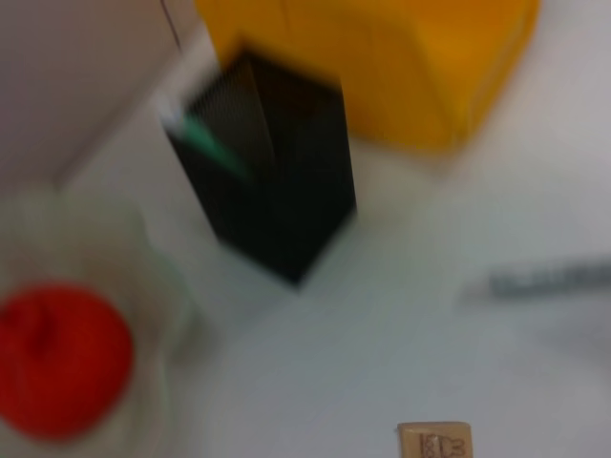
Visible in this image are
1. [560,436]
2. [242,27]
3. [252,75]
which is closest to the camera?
[560,436]

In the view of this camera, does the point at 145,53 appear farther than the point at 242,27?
Yes

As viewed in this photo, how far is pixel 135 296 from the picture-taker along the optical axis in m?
0.369

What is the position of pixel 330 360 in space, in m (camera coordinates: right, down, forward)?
(0.019, 0.077, 0.347)

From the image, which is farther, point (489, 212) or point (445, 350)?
point (489, 212)

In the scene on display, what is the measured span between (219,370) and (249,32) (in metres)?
0.227

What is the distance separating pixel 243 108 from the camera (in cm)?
35.3

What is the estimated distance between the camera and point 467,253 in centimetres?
37.0

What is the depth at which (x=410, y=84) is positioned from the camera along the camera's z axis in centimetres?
35.0

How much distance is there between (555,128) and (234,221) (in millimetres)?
235

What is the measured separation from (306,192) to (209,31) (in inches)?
7.05

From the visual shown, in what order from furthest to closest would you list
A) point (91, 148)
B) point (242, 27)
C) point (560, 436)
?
point (91, 148) > point (242, 27) > point (560, 436)

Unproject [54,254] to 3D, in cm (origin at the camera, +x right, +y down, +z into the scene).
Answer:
(-16.1, 1.5, 38.7)

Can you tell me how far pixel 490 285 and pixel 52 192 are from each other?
28.2 centimetres

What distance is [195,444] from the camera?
334mm

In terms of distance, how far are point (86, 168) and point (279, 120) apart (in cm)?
18.9

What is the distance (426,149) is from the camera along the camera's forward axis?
0.398 metres

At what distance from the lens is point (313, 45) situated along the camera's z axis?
1.227ft

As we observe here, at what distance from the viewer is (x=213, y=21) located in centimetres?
41.5

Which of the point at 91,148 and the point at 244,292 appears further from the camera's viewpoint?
the point at 91,148

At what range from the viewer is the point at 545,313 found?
0.341 meters

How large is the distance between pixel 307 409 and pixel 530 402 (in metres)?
0.121

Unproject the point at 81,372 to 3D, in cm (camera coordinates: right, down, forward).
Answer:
(-12.0, 7.8, 32.3)
